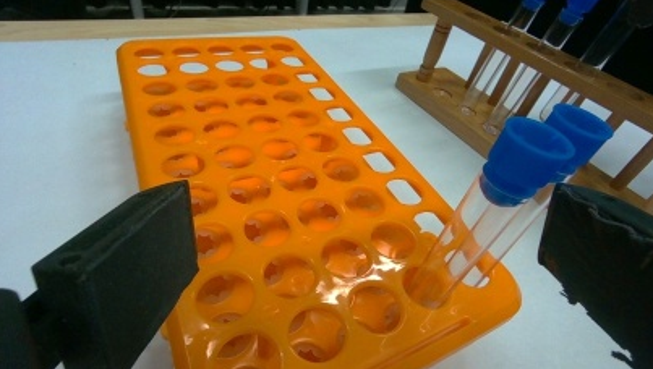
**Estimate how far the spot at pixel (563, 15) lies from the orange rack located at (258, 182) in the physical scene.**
23.0 cm

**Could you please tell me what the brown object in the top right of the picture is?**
It is a wooden test tube rack.

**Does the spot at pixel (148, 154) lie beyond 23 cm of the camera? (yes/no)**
no

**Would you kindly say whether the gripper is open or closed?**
It is open.

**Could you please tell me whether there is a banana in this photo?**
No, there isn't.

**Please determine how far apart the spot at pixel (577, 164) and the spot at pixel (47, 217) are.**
23.0 cm

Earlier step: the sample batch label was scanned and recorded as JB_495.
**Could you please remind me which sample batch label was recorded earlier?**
The recorded sample batch label was JB_495.

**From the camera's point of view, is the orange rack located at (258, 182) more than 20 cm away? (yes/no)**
no

